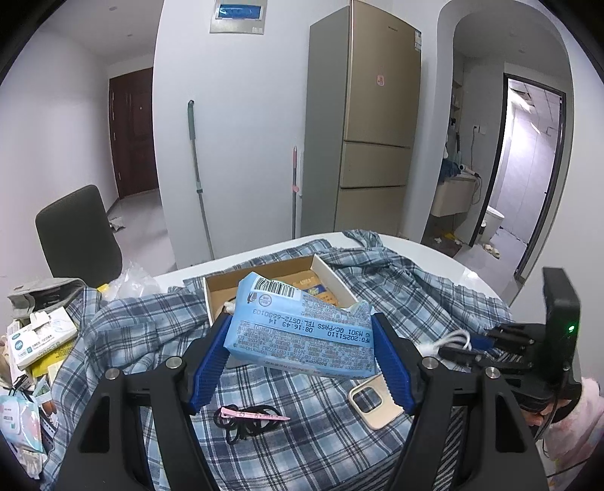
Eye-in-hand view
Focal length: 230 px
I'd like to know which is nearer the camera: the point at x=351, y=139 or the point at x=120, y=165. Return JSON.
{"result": "point at x=351, y=139"}
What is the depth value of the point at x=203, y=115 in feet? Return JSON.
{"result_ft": 3}
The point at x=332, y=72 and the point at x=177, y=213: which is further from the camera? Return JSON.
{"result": "point at x=177, y=213"}
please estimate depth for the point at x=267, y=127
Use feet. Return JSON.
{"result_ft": 4}
